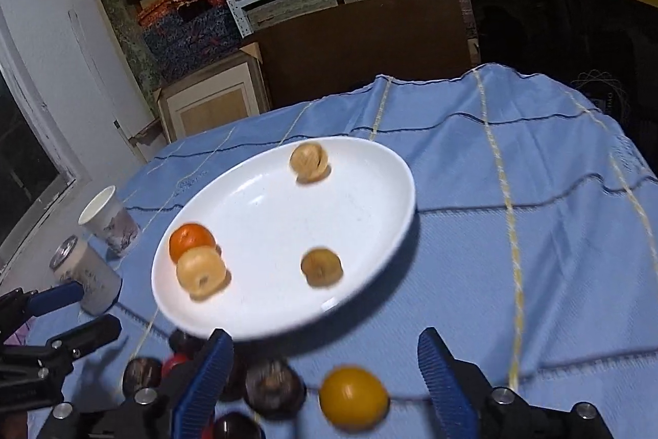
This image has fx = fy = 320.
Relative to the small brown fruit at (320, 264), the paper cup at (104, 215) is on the left in the image.
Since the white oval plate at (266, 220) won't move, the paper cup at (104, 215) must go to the right in the image to meet it.
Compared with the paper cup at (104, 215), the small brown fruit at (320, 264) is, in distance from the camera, closer.
